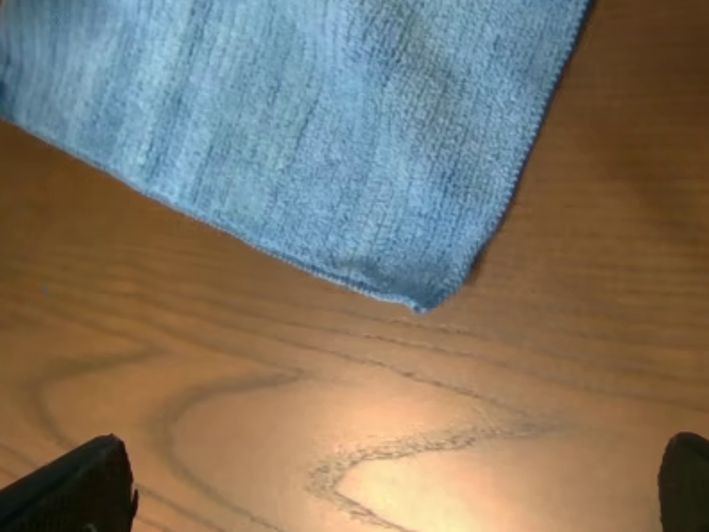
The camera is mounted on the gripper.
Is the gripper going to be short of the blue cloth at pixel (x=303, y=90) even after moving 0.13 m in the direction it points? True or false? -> True
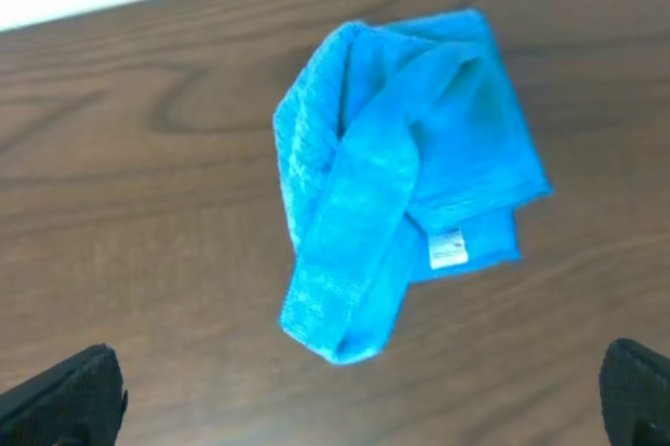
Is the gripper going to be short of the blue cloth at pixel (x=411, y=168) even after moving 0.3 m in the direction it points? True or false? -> False
